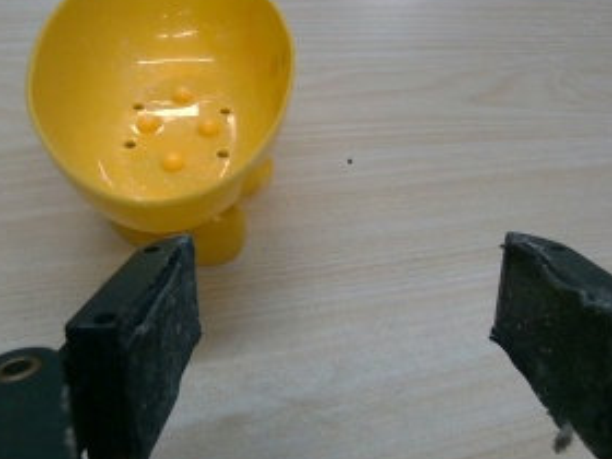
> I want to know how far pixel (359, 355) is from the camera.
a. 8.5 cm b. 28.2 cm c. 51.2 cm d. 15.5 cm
d.
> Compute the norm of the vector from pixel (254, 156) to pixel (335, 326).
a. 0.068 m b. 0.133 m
a.
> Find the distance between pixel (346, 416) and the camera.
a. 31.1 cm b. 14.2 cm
b.
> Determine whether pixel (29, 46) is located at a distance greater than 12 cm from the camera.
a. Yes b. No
a.
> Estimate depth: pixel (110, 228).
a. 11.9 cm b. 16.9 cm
b.
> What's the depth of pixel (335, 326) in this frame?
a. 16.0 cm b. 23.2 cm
a.
